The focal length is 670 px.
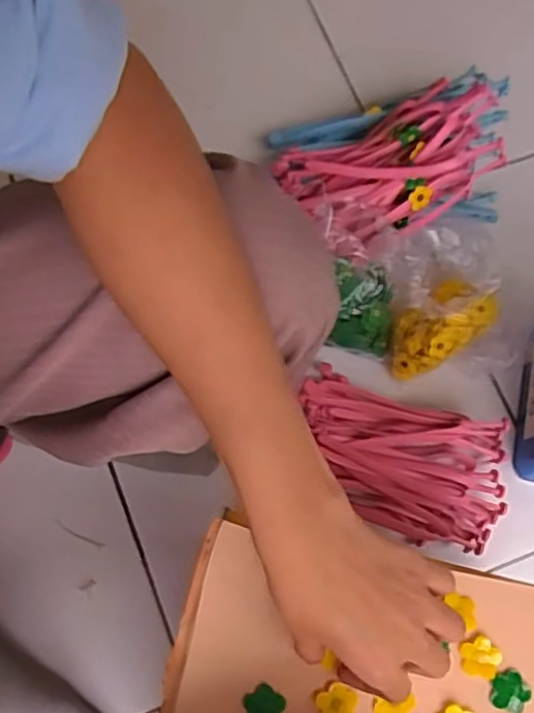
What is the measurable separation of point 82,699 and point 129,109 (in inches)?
19.99

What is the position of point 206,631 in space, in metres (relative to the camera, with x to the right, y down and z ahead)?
(-0.035, 0.161, 0.374)

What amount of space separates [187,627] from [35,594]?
286 millimetres

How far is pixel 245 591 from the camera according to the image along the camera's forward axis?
1.252 ft

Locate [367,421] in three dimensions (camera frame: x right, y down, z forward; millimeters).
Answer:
(97, 64, 646)

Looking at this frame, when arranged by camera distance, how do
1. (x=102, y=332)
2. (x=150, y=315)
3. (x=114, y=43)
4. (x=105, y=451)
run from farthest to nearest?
(x=105, y=451), (x=102, y=332), (x=150, y=315), (x=114, y=43)

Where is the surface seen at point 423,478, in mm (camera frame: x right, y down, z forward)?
(145, 114, 613)

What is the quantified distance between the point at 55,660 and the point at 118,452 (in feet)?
1.043

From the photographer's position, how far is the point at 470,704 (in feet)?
1.214

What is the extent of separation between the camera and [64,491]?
0.630 m

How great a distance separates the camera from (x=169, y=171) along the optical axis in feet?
0.904

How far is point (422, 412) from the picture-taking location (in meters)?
0.645

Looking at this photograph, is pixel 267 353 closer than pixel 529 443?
Yes

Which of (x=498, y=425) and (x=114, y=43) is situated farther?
(x=498, y=425)

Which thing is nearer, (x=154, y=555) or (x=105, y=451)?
(x=105, y=451)

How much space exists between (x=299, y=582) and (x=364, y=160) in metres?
0.481

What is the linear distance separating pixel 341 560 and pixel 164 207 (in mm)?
172

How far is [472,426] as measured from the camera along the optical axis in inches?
24.84

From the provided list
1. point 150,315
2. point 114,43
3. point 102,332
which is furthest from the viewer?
point 102,332

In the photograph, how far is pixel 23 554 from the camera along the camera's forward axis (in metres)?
0.608

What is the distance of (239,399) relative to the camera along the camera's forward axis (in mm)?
287

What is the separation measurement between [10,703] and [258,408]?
408 millimetres

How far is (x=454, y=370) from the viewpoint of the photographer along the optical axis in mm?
689
